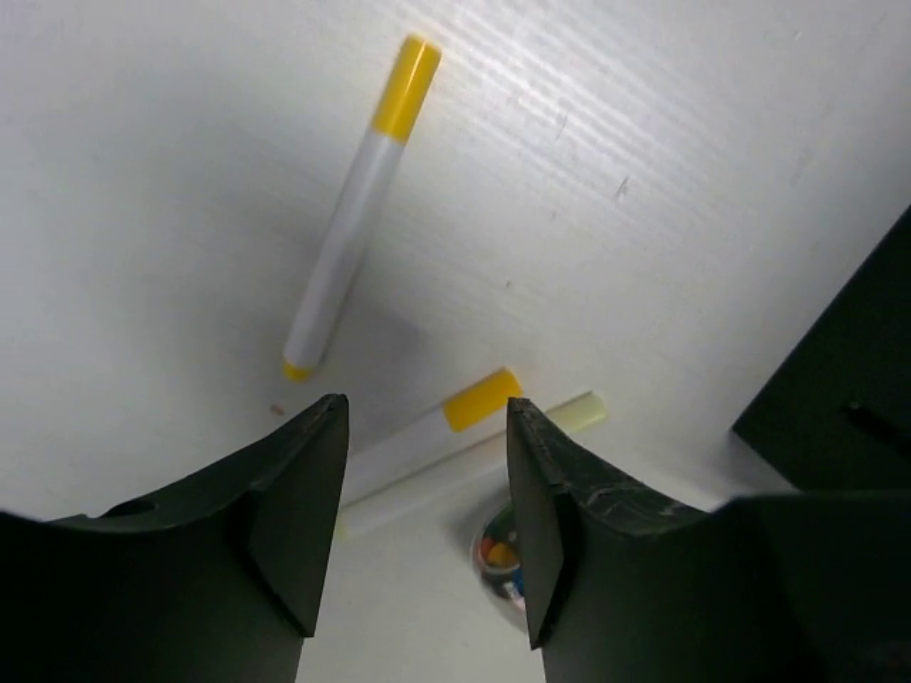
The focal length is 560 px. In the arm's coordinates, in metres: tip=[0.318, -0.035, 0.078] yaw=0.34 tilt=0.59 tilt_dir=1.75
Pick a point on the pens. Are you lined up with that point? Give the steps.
Pens: at (429, 434)
Spot straight below the gripper: (414, 338)
Gap right in the picture ~ 0.006 m
Gap up in the picture ~ -0.041 m
Picture right, in the arm's axes = (cos(yaw), sin(yaw)) = (cos(0.34), sin(0.34)) = (0.943, 0.333)
Picture up, in the arm's axes = (-sin(yaw), cos(yaw)) = (-0.333, 0.943)
Move = gap right * picture right + gap up * picture up = 0.006 * (0.943, 0.333) + (-0.041) * (-0.333, 0.943) = (0.019, -0.037) m
Target = tip + move = (0.318, -0.035) + (0.019, -0.037) = (0.337, -0.072) m
Length of the move = sqrt(0.019**2 + (-0.037)**2) = 0.042 m
Lined up (within 0.02 m)? 0.042 >= 0.02, so no
